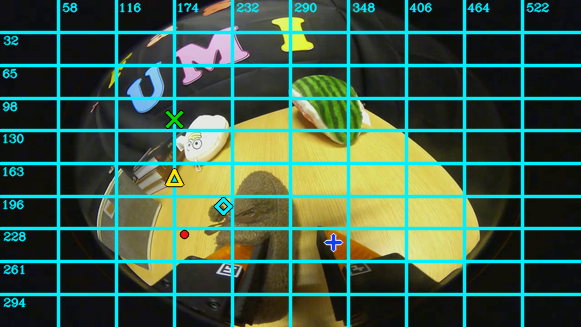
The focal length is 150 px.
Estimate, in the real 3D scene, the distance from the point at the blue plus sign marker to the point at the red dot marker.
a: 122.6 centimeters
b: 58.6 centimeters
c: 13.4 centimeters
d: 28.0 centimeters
d
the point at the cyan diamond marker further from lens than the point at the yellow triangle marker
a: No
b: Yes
a
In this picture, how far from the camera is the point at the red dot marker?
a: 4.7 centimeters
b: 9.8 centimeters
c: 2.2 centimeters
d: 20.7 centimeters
d
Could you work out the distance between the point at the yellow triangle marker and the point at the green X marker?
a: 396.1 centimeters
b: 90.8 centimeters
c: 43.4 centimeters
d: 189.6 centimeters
c
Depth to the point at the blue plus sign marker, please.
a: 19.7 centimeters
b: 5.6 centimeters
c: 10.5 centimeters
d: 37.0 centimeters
c
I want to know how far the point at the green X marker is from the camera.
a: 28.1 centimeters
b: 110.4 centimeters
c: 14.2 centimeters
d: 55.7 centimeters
d
